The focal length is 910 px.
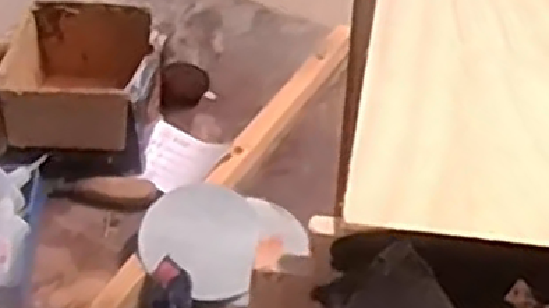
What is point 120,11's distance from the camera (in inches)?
35.98

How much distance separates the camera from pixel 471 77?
27.3cm

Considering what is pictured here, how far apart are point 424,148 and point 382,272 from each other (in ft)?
0.141

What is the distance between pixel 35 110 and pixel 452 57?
1.975 ft

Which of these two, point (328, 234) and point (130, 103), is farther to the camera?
point (130, 103)

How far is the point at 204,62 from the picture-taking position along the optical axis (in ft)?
3.078

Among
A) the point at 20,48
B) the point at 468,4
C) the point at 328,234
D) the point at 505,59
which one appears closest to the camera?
the point at 328,234

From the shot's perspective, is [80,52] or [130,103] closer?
[130,103]

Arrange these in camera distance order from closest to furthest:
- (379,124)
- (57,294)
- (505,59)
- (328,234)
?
(328,234), (379,124), (505,59), (57,294)

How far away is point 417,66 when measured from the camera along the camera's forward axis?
279 mm

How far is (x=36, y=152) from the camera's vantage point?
0.850m

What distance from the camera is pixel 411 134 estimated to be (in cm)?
23.6

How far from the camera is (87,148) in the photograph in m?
0.841

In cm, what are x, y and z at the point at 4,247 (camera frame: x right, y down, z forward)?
(-23.7, 8.2, 78.1)

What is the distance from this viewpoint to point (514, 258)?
0.196 m

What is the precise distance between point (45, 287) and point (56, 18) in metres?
0.288

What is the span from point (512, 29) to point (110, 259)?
0.572 metres

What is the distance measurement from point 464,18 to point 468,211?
135 mm

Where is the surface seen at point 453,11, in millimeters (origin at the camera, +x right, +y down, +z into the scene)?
(63, -50, 330)

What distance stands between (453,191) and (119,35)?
2.468 ft

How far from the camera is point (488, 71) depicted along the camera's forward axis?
27.8 centimetres

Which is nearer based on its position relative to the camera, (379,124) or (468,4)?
(379,124)

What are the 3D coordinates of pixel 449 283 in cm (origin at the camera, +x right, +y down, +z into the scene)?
(3.7, 2.8, 20.0)
